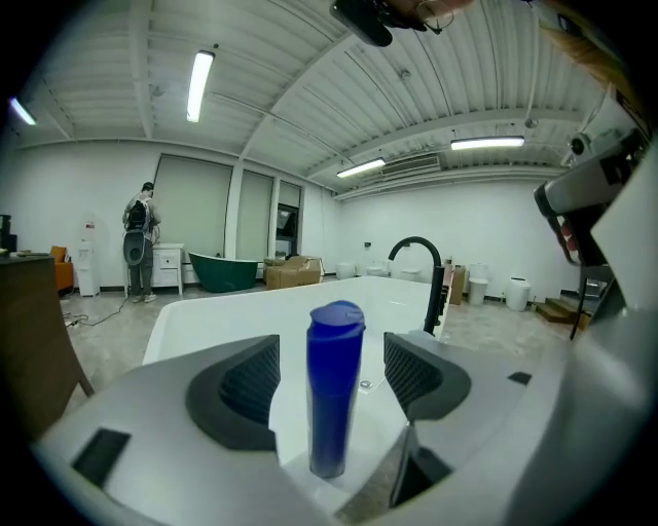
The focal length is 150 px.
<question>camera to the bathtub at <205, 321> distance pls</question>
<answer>1.4 ft</answer>
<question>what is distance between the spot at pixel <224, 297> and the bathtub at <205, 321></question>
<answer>0.4 ft</answer>
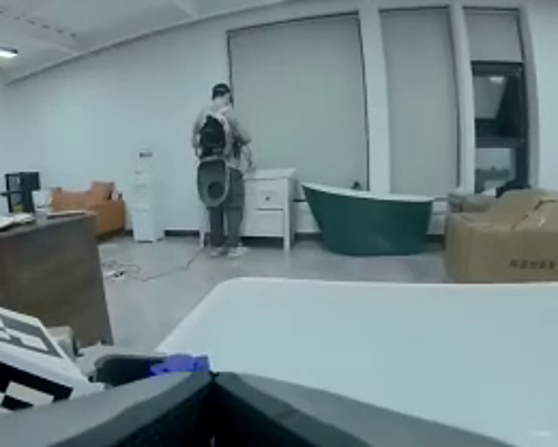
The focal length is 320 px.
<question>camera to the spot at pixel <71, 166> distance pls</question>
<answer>13.7 ft</answer>
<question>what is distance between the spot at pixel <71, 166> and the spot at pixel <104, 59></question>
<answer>5.5 ft</answer>
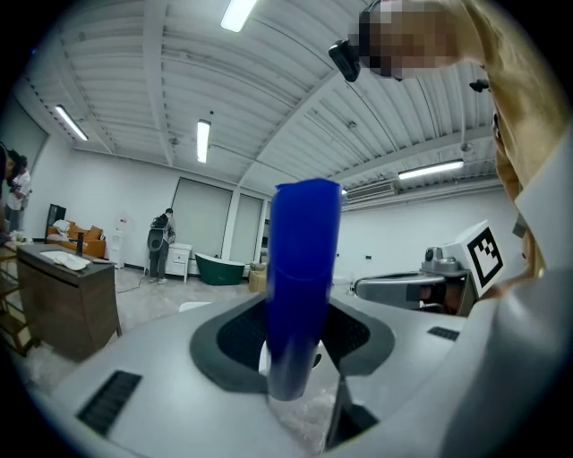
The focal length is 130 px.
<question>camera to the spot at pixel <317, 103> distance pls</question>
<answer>4.4 ft</answer>
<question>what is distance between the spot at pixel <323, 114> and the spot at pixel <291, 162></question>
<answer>4.3 ft</answer>
